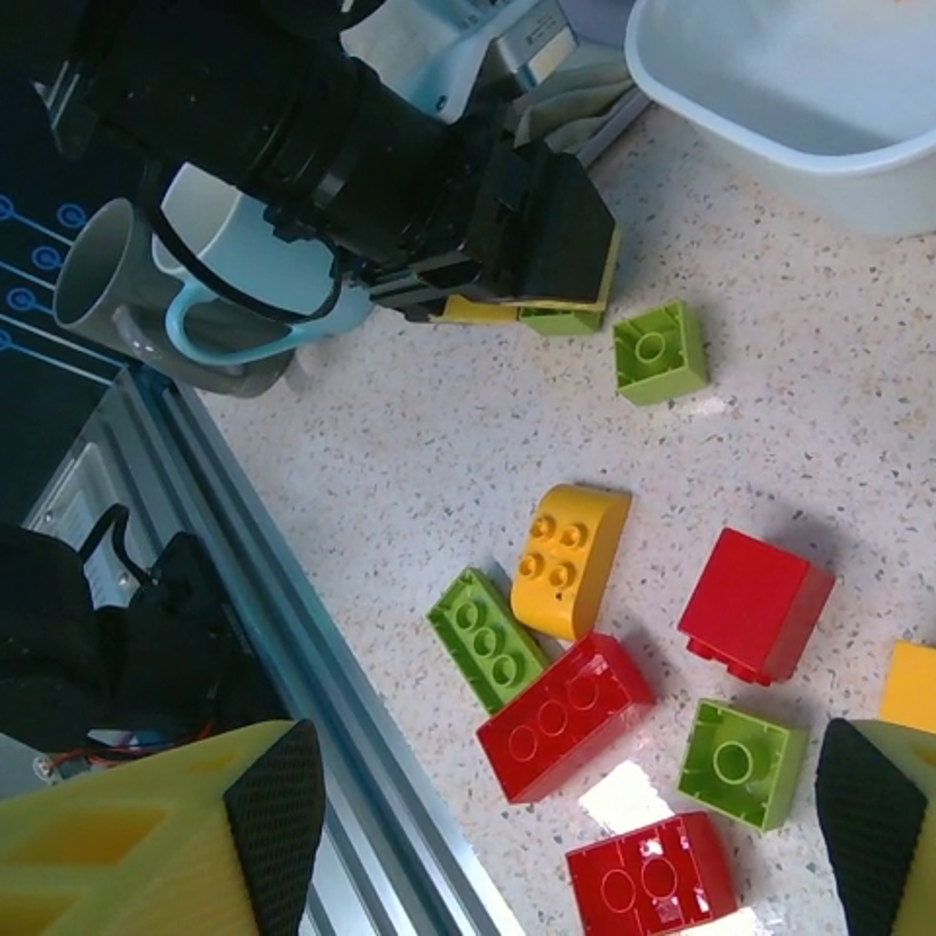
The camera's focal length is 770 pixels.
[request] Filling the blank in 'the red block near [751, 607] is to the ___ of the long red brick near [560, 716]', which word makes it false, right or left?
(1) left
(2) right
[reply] 1
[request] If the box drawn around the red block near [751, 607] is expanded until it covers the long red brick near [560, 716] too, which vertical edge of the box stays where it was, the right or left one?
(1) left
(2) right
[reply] 2
